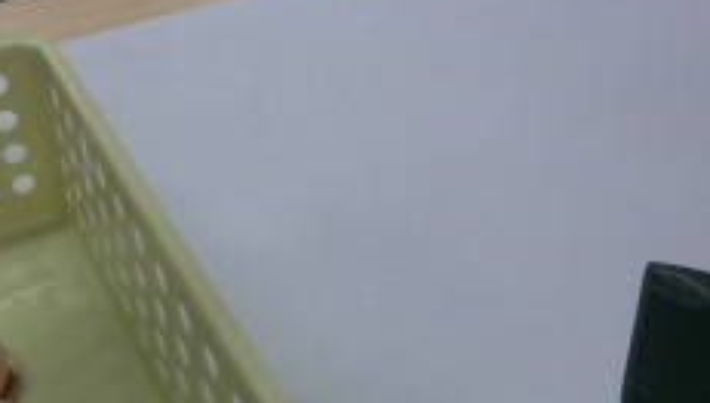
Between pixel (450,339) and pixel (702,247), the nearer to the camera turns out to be pixel (450,339).
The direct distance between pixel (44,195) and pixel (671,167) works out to 297 mm.
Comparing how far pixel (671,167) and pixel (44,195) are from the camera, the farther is pixel (671,167).
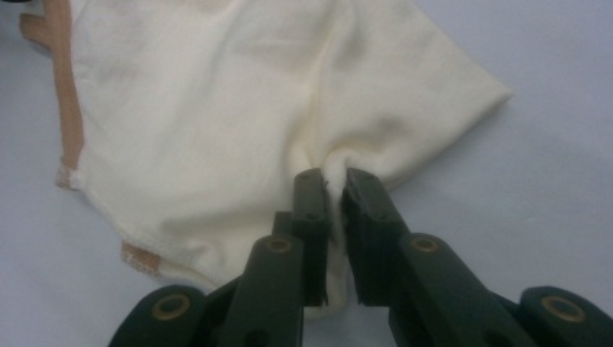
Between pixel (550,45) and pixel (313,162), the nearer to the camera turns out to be pixel (313,162).
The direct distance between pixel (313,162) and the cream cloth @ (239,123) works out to 29 mm.
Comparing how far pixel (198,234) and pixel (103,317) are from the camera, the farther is pixel (103,317).
